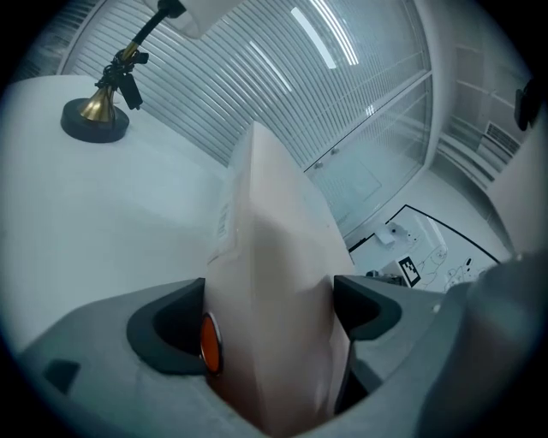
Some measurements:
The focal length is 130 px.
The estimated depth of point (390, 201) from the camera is 114 cm.
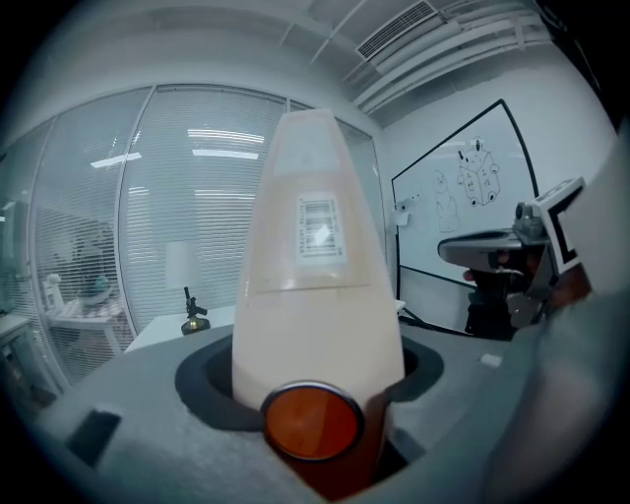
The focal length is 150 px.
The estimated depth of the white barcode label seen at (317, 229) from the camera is 9 cm.
